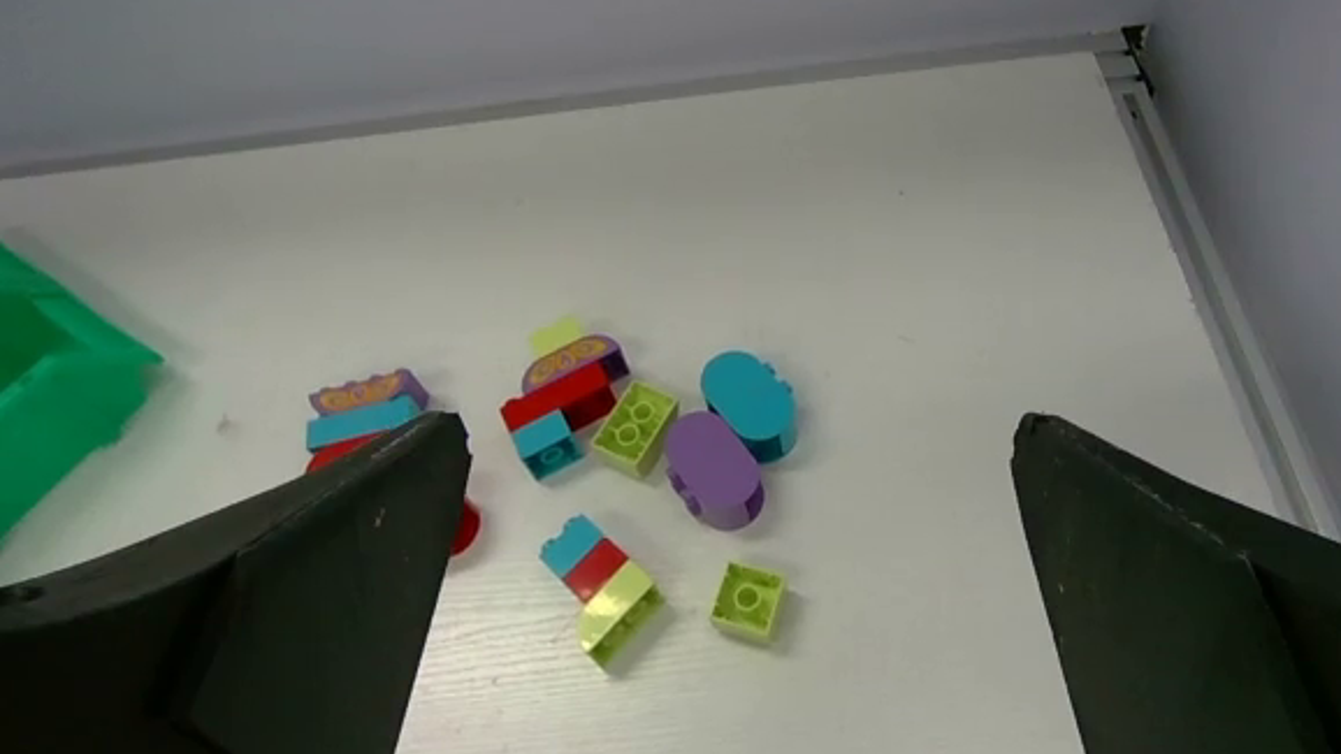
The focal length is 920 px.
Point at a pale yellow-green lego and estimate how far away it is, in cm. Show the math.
Location: (620, 609)
Edges: (582, 649), (648, 577)
Size in the image = sqrt((648 - 582)^2 + (649 - 577)^2) = 98 px
Real size ≈ 4.6 cm
Depth = focal length * real size / size in the image = 920 * 4.6 / 98 = 43.2 cm
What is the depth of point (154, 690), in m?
0.073
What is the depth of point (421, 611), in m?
0.131
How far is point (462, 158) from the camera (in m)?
0.701
